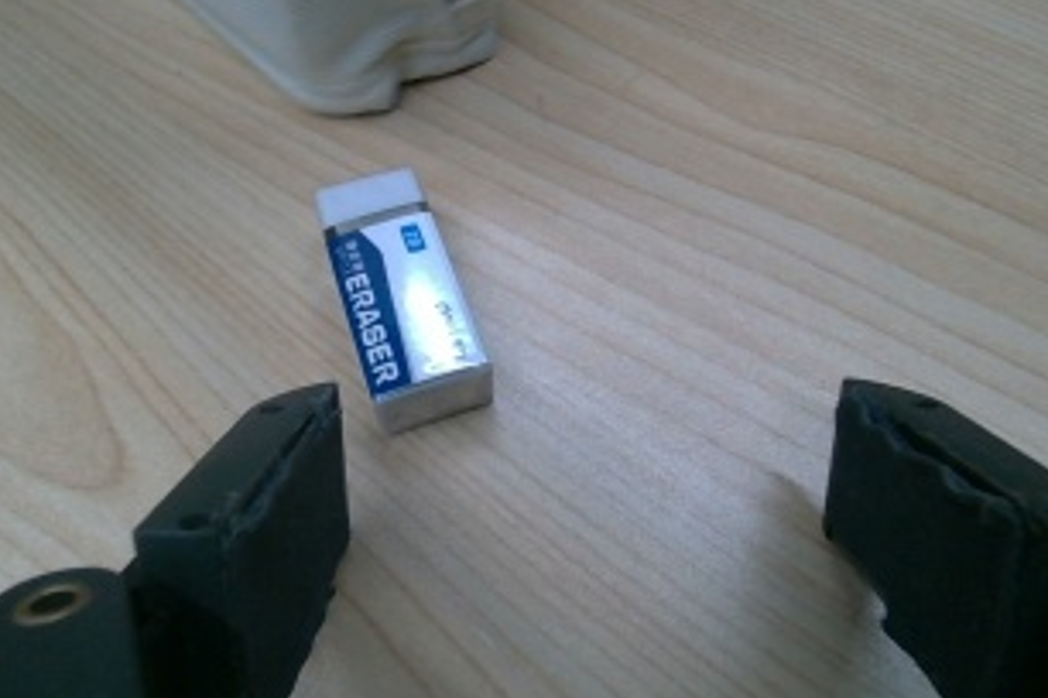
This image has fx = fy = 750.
the eraser how wide
1.7 cm.
The eraser is how far from the camera?
10.7 cm.
